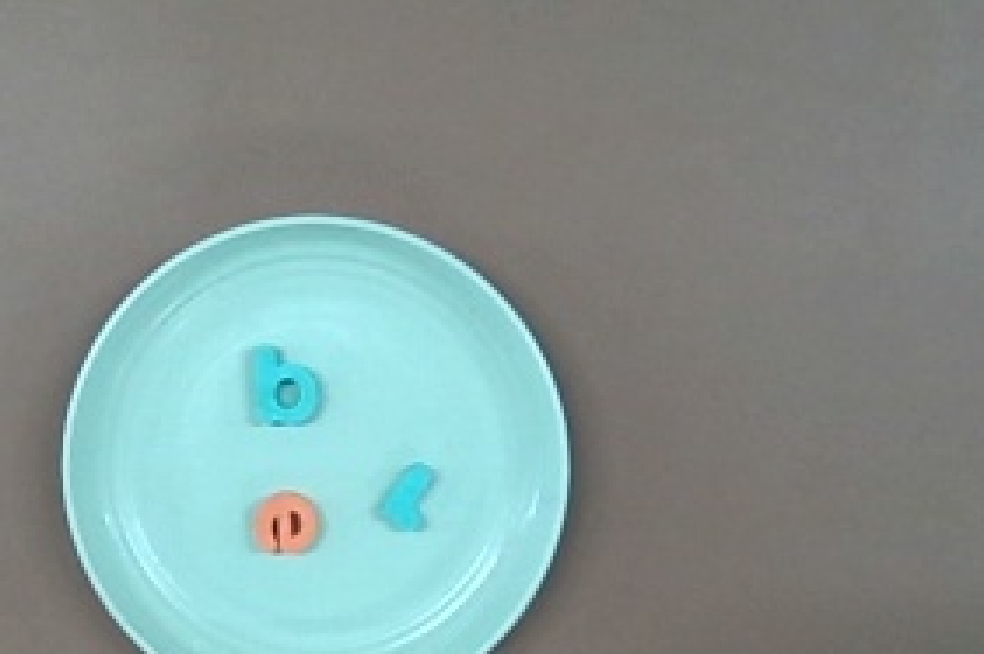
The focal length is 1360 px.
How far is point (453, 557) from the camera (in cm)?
54.9
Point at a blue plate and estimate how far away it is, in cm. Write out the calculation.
Position in the image: (320, 358)
Edge pixels: (64, 466), (569, 466)
Apparent size = 569 − 64 = 505 px
Real size ≈ 19.8 cm
Depth = focal length × real size / apparent size = 1360 × 19.8 / 505 = 53.3 cm
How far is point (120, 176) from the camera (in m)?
0.544
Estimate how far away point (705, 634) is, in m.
0.554
